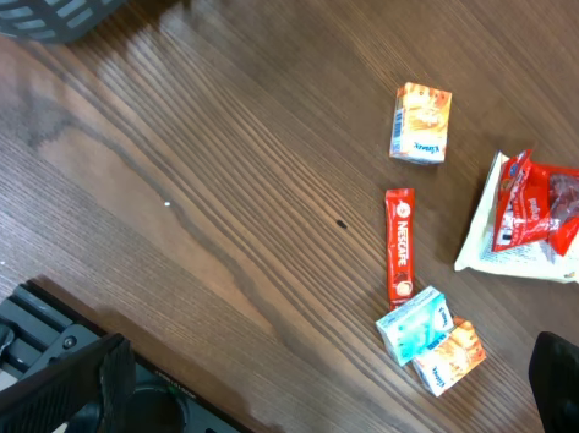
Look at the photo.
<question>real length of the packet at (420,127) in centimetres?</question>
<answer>approx. 7.7 cm</answer>
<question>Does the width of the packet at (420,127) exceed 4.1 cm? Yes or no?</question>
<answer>yes</answer>
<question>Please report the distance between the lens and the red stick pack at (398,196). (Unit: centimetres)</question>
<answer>approx. 41.4 cm</answer>
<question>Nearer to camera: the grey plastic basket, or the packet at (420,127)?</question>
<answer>the grey plastic basket</answer>
